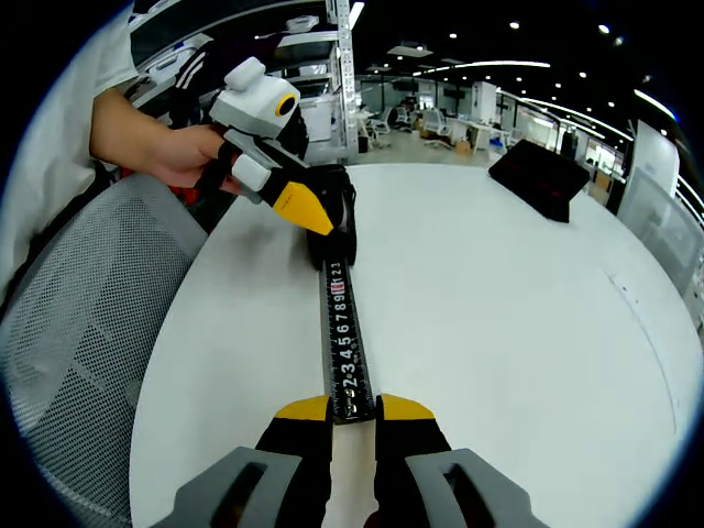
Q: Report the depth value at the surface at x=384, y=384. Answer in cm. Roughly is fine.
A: approximately 14 centimetres
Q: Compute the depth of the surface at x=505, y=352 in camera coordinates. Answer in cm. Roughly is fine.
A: approximately 14 centimetres
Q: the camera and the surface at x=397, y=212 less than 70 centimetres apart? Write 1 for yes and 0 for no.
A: 1
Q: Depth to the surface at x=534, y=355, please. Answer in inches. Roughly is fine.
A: approximately 5 inches
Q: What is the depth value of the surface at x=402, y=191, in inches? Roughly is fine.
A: approximately 14 inches
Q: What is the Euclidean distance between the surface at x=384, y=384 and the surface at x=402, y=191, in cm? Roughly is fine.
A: approximately 31 centimetres
